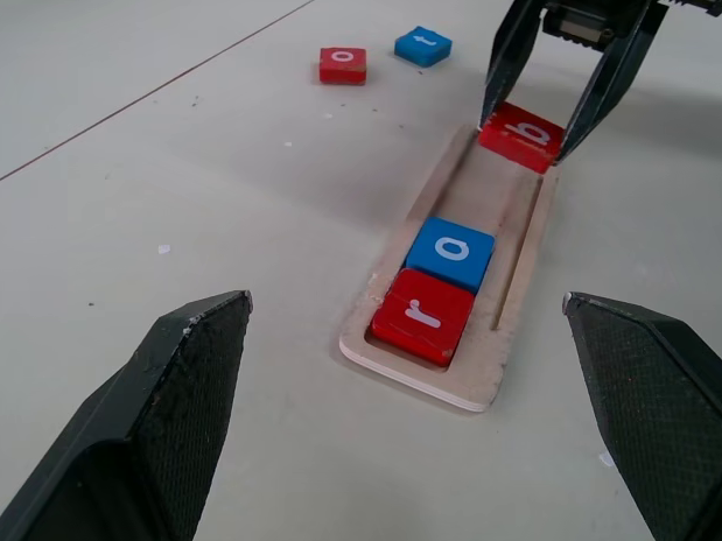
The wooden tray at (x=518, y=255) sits 20.5 cm from the camera.
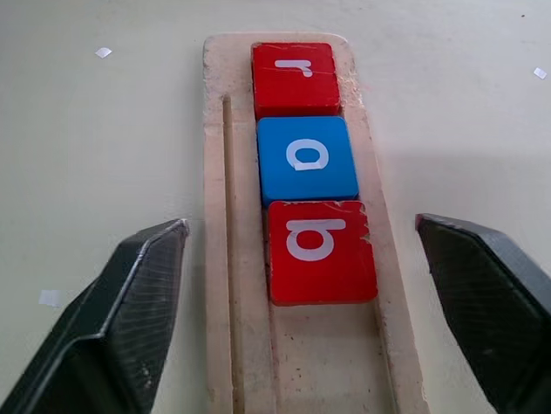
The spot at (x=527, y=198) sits 12.6 cm from the camera.
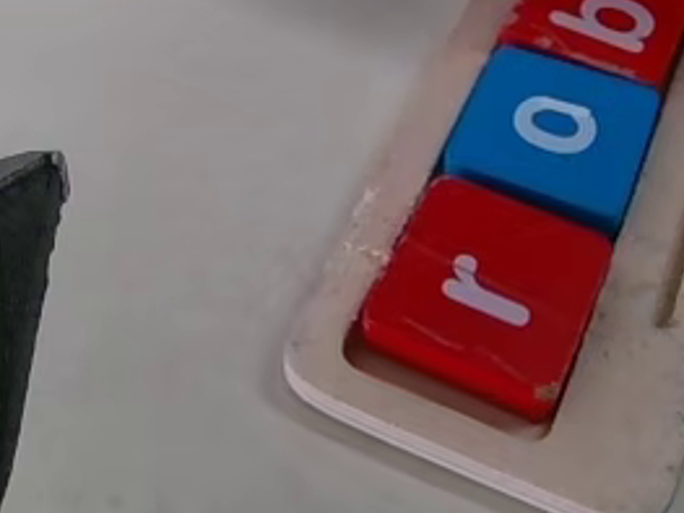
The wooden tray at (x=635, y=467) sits 15.1 cm from the camera.
